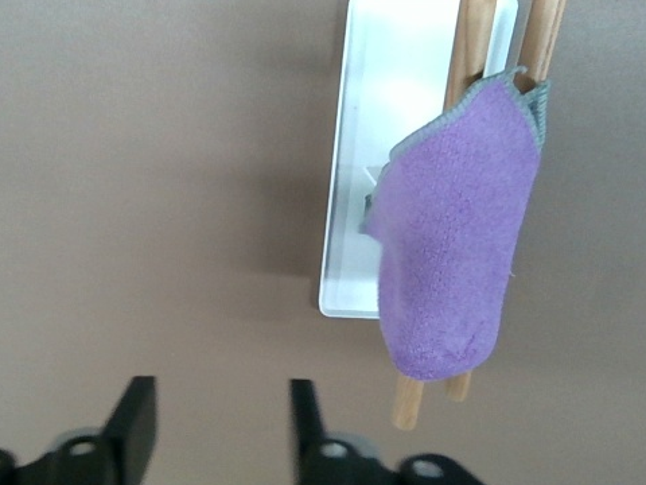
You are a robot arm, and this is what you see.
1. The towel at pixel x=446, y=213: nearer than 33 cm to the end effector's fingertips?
Yes.
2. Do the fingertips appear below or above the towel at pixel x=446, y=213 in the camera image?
Below.
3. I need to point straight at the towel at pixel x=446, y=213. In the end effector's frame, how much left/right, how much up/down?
Right: 10.1 cm, up: 6.2 cm.
